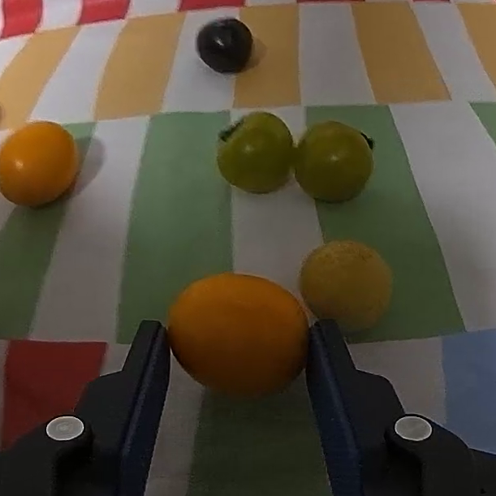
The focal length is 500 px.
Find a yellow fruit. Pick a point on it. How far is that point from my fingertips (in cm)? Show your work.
Where the fingertips would meet: pixel (241, 338), depth ≈ 12.9 cm
Yellow fruit: pixel (346, 283), depth ≈ 13.2 cm
Forward = object depth - fingertip depth = 13.2 - 12.9 = 0.3 cm
Right of the fingertips ≈ 2.8 cm
Down from the fingertips ≈ -1.4 cm
Distance = sqrt(forward^2 + right^2 + down^2) = sqrt(0.3^2 + 2.8^2 + (-1.4)^2) = 3.1 cm
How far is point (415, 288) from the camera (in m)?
0.151
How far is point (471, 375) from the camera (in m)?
0.128
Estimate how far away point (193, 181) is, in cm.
19.4
